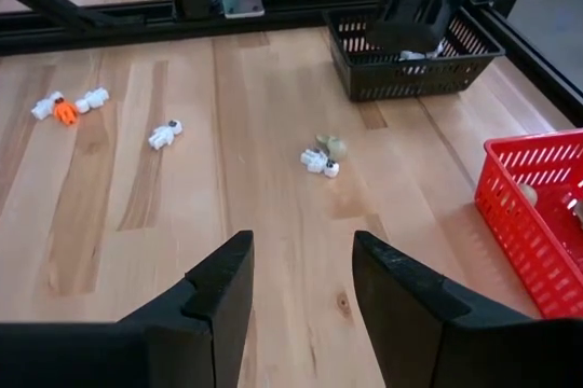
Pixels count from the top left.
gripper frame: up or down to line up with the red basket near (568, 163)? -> Go down.
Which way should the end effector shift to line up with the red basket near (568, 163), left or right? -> Going by the photo, right.
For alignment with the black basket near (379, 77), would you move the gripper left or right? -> Hmm, right.
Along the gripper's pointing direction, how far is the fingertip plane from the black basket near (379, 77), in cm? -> Approx. 26.5 centimeters.
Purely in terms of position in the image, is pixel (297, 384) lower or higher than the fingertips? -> Pixel (297, 384) is lower in the image.
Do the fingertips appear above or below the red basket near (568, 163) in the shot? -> In the shot, the fingertips are below the red basket near (568, 163).
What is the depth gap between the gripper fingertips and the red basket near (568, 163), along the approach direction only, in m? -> 0.175 meters more.
